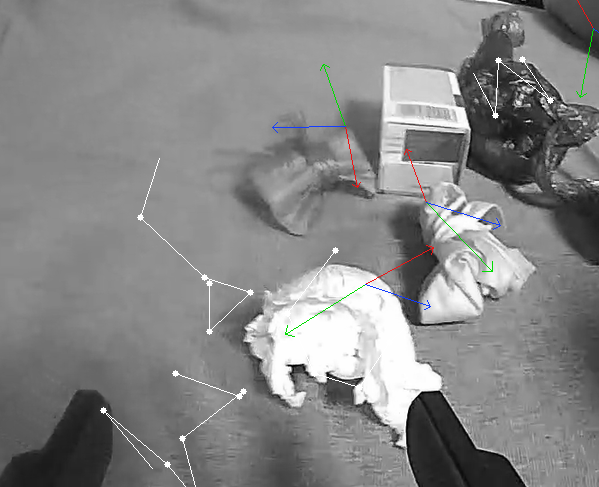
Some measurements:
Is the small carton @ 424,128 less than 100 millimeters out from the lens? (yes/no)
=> no
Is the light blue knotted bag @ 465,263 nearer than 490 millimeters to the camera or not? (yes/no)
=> yes
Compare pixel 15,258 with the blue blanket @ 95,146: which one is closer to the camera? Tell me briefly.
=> Looks like pixel 15,258.
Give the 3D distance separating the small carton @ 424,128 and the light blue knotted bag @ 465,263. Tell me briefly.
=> Estimated: 87 millimeters.
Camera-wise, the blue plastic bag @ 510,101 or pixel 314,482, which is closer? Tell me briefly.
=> Pixel 314,482 is nearer.
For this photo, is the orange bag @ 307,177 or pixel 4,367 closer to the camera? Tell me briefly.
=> Pixel 4,367 is nearer.
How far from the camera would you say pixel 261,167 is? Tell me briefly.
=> Around 291 millimeters.
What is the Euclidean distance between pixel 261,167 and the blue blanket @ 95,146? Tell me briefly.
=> The distance is about 117 millimeters.
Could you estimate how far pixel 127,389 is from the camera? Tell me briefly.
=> 203 millimeters from the camera.
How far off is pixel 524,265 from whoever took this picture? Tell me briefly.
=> Close to 242 millimeters.
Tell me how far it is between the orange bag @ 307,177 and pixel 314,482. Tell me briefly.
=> My estimate is 162 millimeters.
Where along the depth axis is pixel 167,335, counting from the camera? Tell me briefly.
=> 225 millimeters or so.
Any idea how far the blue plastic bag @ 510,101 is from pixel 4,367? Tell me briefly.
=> Roughly 301 millimeters.
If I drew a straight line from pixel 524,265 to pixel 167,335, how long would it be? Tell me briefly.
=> I get 164 millimeters.
